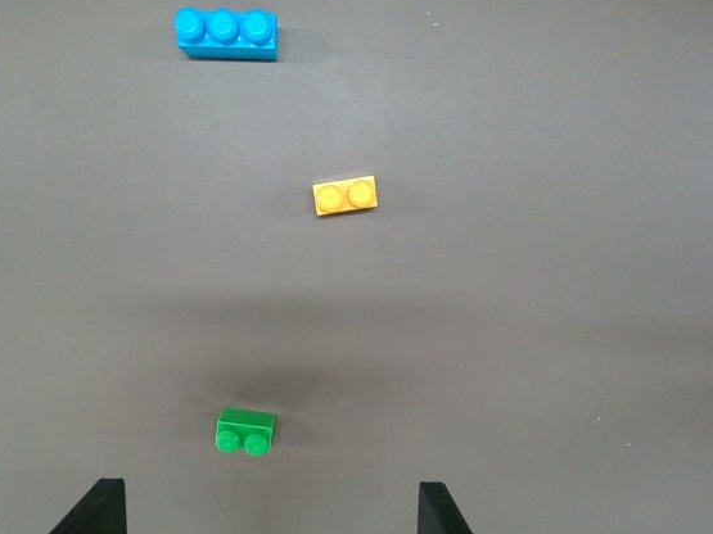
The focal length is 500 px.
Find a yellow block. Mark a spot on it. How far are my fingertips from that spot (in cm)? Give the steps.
Where the fingertips would meet: at (274, 492), depth ≈ 16.4 cm
Yellow block: at (346, 195), depth ≈ 51.2 cm
Forward = object depth - fingertip depth = 51.2 - 16.4 = 34.8 cm
Right of the fingertips ≈ 5.2 cm
Down from the fingertips ≈ -17.4 cm
Straight-line distance = √(forward² + right² + down²) = √(34.8² + 5.2² + (-17.4)²) = 39.3 cm
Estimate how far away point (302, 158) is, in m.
0.515
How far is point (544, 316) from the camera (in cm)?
55.1
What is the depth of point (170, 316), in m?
0.550
